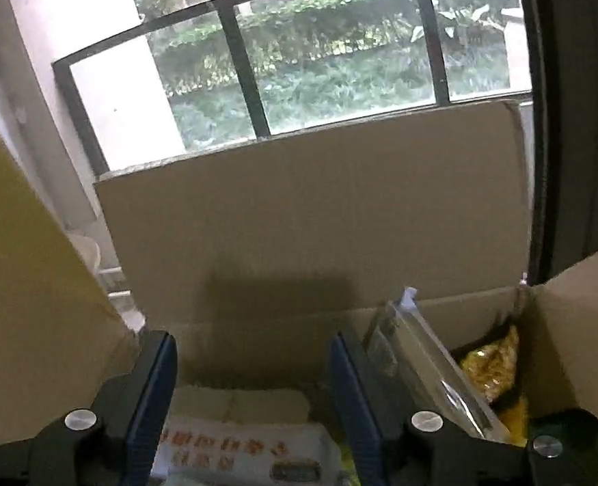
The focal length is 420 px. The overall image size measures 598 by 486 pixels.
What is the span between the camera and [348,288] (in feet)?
0.84

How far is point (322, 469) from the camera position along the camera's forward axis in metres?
0.21

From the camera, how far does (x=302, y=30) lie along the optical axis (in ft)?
4.76

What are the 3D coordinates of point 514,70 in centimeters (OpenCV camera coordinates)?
(95.9, -73.0, 155.4)

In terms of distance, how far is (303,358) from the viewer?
28.5cm

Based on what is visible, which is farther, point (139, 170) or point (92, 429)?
point (139, 170)

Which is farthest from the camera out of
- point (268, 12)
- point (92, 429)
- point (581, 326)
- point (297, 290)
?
point (268, 12)

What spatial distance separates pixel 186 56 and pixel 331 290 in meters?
1.50

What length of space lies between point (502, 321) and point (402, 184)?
0.386 feet

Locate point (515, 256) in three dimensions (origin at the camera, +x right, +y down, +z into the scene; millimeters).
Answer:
(133, 9, 234)

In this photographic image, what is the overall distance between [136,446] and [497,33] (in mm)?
1886

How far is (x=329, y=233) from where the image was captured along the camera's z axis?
0.801 feet

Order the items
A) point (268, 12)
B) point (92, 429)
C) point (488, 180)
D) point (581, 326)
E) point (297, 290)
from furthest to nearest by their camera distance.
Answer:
point (268, 12) > point (297, 290) > point (488, 180) > point (581, 326) > point (92, 429)

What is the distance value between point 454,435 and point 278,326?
207mm

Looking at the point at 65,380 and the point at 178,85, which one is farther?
the point at 178,85

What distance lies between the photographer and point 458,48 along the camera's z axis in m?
1.50

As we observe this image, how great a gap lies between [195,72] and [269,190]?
147.6 centimetres

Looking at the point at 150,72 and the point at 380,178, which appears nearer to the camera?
the point at 380,178

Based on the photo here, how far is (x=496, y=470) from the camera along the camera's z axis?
0.226 ft

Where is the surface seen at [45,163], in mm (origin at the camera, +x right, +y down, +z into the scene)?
(-1053, -333, 1507)

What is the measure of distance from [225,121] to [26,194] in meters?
1.50

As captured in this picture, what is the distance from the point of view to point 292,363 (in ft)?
0.95

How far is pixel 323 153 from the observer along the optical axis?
0.23 meters
